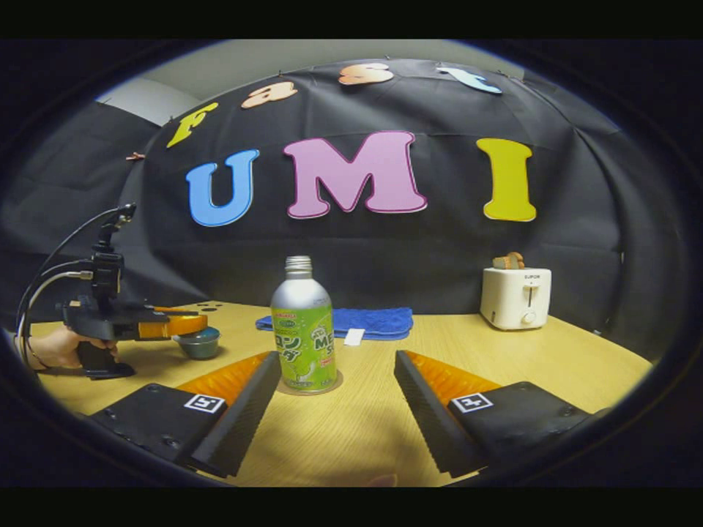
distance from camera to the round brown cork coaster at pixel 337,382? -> 28.5 cm.
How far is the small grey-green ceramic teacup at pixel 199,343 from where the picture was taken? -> I'd say 29.7 cm.
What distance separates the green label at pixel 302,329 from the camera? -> The camera is 24.0 cm from the green label at pixel 302,329.
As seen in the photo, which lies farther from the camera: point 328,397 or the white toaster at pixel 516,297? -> That's the white toaster at pixel 516,297.
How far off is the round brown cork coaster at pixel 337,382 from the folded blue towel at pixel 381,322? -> 24.6 cm or so.
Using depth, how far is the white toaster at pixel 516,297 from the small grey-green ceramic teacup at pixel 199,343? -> About 60.0 cm apart.
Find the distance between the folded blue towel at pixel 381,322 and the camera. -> Depth: 51.3 cm.
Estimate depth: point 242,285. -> Roughly 68.3 cm.
